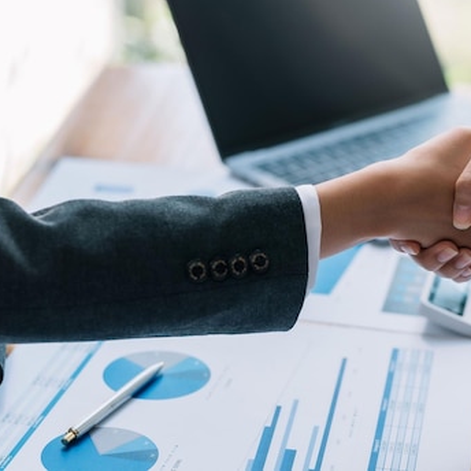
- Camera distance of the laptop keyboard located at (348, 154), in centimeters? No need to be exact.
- 143 centimeters
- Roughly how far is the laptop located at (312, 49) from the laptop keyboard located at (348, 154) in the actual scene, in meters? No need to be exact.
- 0.10 meters
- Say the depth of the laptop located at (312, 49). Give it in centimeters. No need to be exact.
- 144 centimeters
